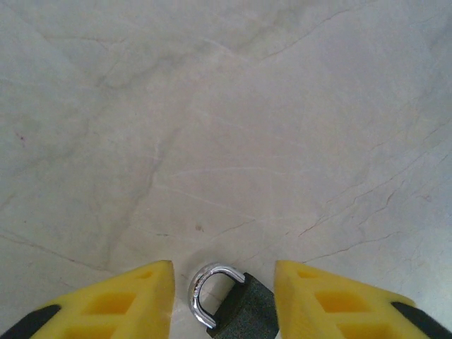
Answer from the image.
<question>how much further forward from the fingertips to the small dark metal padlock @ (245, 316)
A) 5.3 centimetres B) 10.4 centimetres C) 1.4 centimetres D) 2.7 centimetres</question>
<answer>C</answer>
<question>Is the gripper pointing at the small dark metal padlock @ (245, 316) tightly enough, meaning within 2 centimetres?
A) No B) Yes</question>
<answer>A</answer>
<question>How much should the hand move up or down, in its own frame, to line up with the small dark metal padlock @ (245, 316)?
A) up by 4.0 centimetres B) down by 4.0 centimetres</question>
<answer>B</answer>
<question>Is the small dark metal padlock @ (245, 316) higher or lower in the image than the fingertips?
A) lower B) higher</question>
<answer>A</answer>
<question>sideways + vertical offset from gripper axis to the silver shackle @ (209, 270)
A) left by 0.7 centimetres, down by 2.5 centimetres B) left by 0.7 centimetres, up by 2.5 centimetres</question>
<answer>A</answer>
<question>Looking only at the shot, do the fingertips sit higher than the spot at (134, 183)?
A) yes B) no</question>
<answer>B</answer>
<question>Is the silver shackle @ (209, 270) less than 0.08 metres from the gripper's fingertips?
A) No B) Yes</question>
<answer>B</answer>
